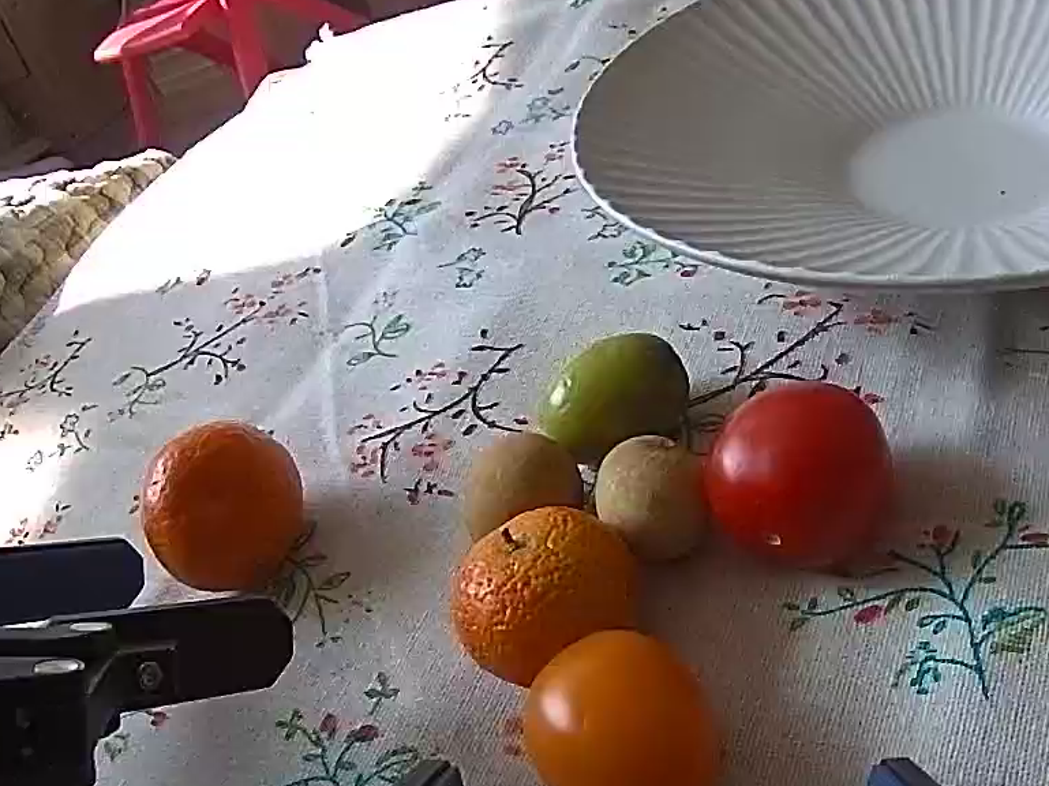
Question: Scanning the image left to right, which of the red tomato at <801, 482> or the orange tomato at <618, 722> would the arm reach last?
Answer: the red tomato

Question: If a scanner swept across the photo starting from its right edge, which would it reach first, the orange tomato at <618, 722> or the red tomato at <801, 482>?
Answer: the red tomato

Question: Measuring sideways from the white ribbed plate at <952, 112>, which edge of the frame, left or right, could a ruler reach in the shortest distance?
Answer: right

